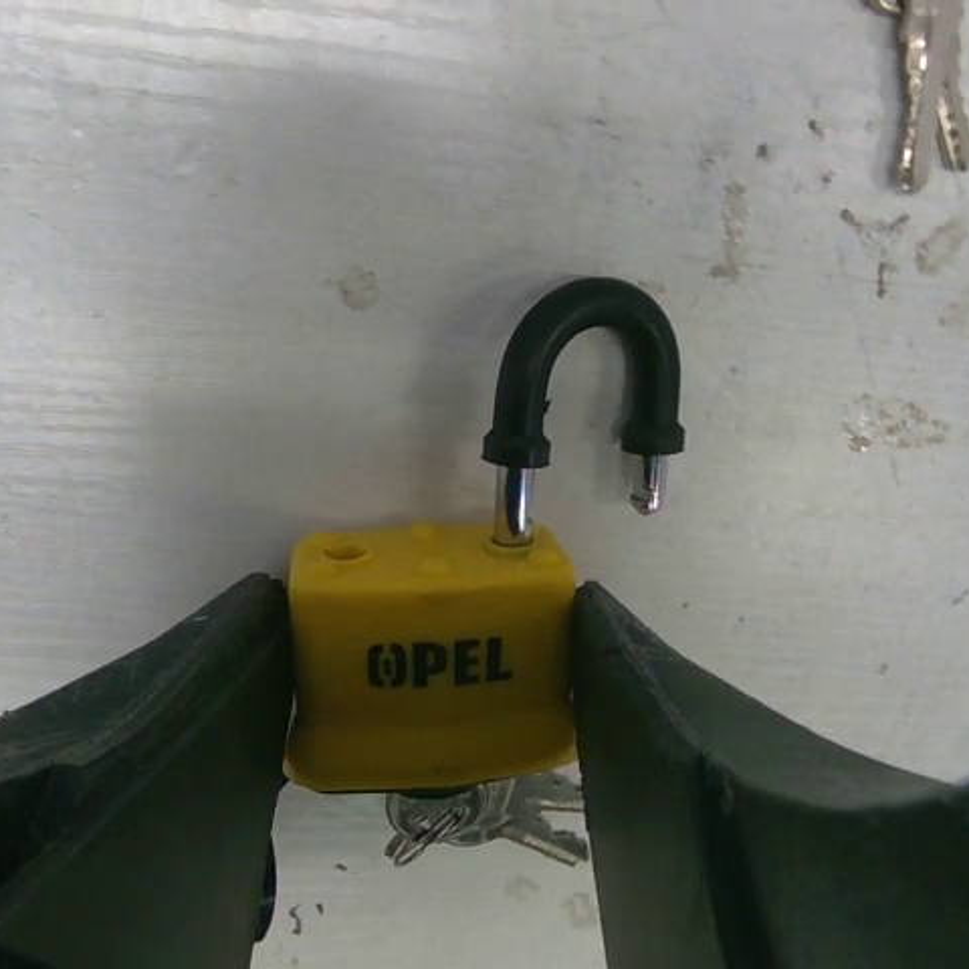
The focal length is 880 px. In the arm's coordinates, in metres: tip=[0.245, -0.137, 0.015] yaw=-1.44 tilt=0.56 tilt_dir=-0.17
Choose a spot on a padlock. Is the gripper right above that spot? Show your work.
Padlock: at (433, 604)
Where the gripper would land: (425, 594)
Offset right in the image: about -0.002 m
Offset up in the image: about 0.007 m
Image right, in the arm's axes = (cos(yaw), sin(yaw)) = (cos(-1.44), sin(-1.44)) = (0.130, -0.991)
Image up, in the arm's axes = (-sin(yaw), cos(yaw)) = (0.991, 0.130)
Move = offset right * image right + offset up * image up = -0.002 * (0.130, -0.991) + 0.007 * (0.991, 0.130) = (0.007, 0.003) m
Goal = tip + move = (0.245, -0.137) + (0.007, 0.003) = (0.252, -0.134) m
Length of the move = sqrt(0.007^2 + 0.003^2) = 0.008 m
Lined up (within 0.02 m)? 0.008 < 0.02, so yes
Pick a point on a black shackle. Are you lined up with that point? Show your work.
Black shackle: at (594, 303)
Where the gripper would land: (425, 594)
Offset right in the image: about 0.026 m
Offset up in the image: about 0.049 m
Image right, in the arm's axes = (cos(yaw), sin(yaw)) = (cos(-1.44), sin(-1.44)) = (0.130, -0.991)
Image up, in the arm's axes = (-sin(yaw), cos(yaw)) = (0.991, 0.130)
Move = offset right * image right + offset up * image up = 0.026 * (0.130, -0.991) + 0.049 * (0.991, 0.130) = (0.052, -0.019) m
Goal = tip + move = (0.245, -0.137) + (0.052, -0.019) = (0.297, -0.156) m
Length of the move = sqrt(0.052^2 + (-0.019)^2) = 0.055 m
Lined up (within 0.02 m)? 0.055 >= 0.02, so no
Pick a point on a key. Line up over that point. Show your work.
Key: at (939, 122)
Where the gripper would land: (425, 594)
Offset right in the image: about 0.086 m
Offset up in the image: about 0.076 m
Image right, in the arm's axes = (cos(yaw), sin(yaw)) = (cos(-1.44), sin(-1.44)) = (0.130, -0.991)
Image up, in the arm's axes = (-sin(yaw), cos(yaw)) = (0.991, 0.130)
Move = offset right * image right + offset up * image up = 0.086 * (0.130, -0.991) + 0.076 * (0.991, 0.130) = (0.086, -0.075) m
Goal = tip + move = (0.245, -0.137) + (0.086, -0.075) = (0.331, -0.212) m
Length of the move = sqrt(0.086^2 + (-0.075)^2) = 0.114 m
Lined up before moving (within 0.02 m)? 0.114 >= 0.02, so no
